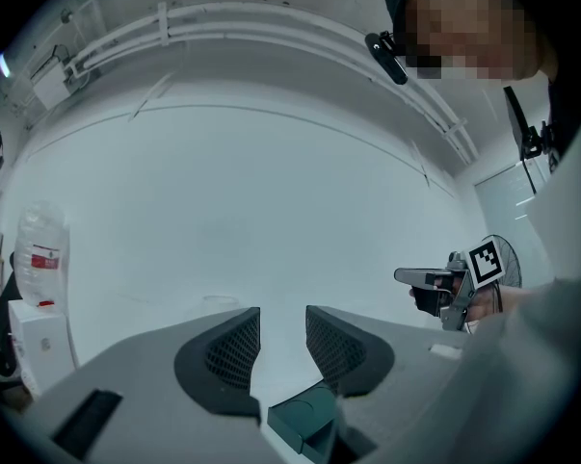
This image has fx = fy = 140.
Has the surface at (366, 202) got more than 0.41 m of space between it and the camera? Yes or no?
Yes

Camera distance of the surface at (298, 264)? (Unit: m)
0.585 m

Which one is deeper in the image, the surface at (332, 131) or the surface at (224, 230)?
The surface at (332, 131)

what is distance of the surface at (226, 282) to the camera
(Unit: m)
0.495 m

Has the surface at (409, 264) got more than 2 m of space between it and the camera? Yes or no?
No

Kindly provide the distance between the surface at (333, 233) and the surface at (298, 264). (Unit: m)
0.231 m

